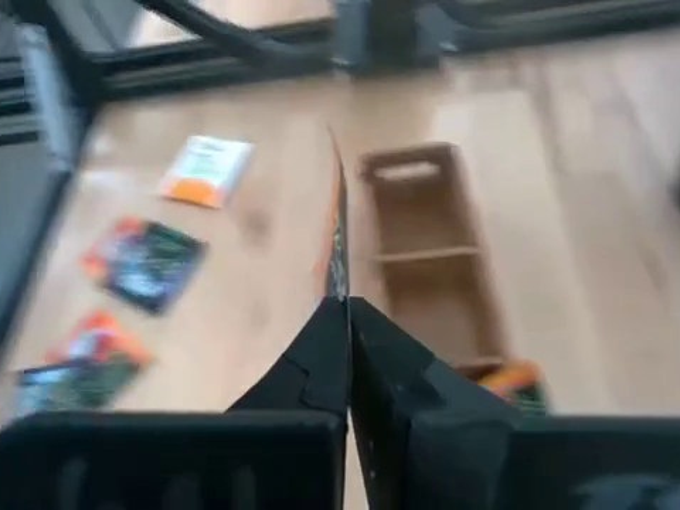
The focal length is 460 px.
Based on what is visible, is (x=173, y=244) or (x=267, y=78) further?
(x=267, y=78)

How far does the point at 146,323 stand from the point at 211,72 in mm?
305

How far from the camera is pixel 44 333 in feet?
1.258

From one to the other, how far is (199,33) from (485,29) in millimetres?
295

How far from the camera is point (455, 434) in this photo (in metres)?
0.053

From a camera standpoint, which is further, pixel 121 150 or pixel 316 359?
pixel 121 150

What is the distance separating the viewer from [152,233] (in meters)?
0.412

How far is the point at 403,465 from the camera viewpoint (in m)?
0.065

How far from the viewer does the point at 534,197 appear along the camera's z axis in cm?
39.3

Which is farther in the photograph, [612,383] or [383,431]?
[612,383]

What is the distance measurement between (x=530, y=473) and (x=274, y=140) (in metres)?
0.457

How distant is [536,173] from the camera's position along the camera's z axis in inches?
15.96

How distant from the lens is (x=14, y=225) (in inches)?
17.84

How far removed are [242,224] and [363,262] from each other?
121mm

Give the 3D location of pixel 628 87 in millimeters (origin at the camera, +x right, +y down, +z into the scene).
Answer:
(261, -153, 441)

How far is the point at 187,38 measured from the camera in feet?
1.834

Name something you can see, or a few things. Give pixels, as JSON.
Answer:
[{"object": "red-orange sachet", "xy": [335, 225]}]

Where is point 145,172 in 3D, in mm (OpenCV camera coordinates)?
(-209, -89, 472)
